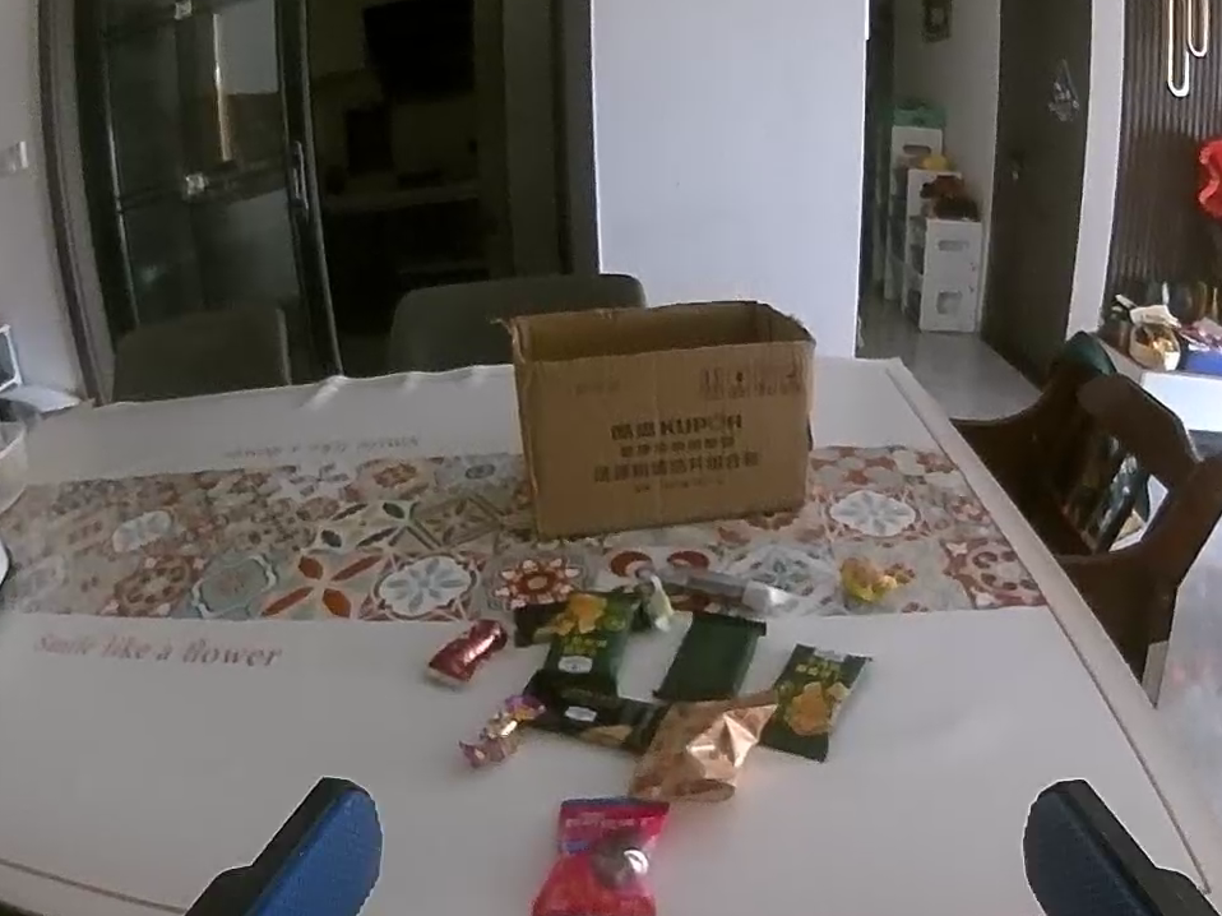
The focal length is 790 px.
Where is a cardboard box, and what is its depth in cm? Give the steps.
Pixel: (663, 419)
Endpoints: (519, 430), (813, 397)
Apparent size = sqrt((813 - 519)^2 + (430 - 397)^2) = 296 px
Physical size ≈ 22.9 cm
Depth = focal length * physical size / apparent size = 790 * 22.9 / 296 = 61.1 cm
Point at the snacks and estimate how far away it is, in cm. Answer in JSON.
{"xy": [680, 680], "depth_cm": 47.2}
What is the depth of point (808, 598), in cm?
55.7
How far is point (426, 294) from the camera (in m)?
1.03
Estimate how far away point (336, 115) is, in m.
1.64
